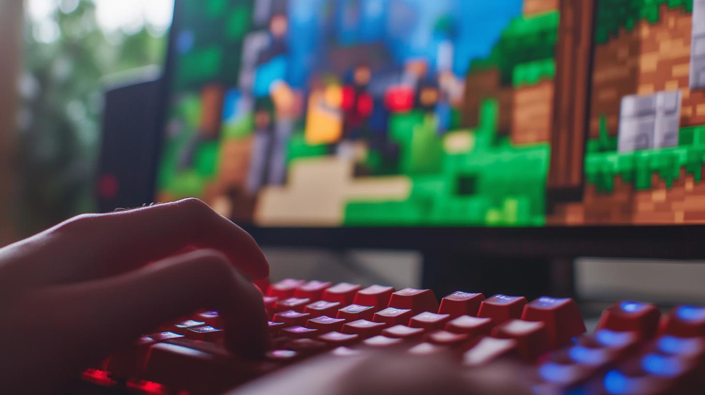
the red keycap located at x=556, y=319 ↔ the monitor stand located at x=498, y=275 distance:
134 millimeters
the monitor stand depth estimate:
346 millimeters
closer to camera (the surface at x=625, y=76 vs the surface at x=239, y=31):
the surface at x=625, y=76
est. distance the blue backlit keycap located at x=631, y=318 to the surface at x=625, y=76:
126 millimeters
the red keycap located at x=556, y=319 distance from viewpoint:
213 millimeters
